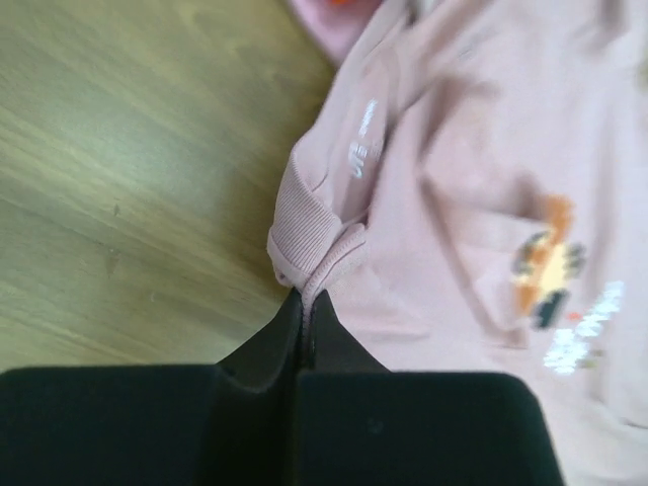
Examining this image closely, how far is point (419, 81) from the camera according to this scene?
256 mm

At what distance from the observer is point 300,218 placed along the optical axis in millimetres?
161

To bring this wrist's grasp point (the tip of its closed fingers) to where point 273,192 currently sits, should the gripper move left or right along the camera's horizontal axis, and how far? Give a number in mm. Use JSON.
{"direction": "left", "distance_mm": 24}

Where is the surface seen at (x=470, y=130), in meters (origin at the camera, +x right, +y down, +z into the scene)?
(0.099, -0.082, 0.273)

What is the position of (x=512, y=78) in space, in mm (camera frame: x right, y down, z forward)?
(138, -126, 292)

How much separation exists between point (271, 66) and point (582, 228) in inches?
11.46

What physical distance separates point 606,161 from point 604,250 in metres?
0.079

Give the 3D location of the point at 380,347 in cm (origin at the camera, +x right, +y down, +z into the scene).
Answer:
(3.5, 6.5, 25.8)

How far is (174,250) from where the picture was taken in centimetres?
20.8

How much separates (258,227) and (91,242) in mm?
84

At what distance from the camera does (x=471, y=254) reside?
0.279 meters

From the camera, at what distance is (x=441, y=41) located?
10.27 inches

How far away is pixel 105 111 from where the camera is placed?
0.623ft

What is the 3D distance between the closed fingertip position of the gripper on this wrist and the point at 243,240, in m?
0.088

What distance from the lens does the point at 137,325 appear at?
20.4cm

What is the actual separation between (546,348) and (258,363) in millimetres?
329

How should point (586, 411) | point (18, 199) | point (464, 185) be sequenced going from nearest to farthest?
point (18, 199) < point (464, 185) < point (586, 411)

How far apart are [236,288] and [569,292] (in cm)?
28.4

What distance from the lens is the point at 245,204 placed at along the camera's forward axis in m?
0.222

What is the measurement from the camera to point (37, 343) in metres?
0.186

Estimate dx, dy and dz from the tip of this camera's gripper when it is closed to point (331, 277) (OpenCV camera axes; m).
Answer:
(0.008, -0.007, 0.008)

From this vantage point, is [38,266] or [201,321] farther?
[201,321]

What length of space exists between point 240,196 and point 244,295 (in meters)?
0.056

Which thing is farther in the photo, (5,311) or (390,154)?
(390,154)

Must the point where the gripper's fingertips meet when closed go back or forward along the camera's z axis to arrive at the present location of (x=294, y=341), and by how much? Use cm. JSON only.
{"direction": "back", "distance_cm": 5.4}

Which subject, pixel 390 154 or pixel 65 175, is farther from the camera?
pixel 390 154

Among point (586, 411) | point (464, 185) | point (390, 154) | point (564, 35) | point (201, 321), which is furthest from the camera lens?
point (586, 411)
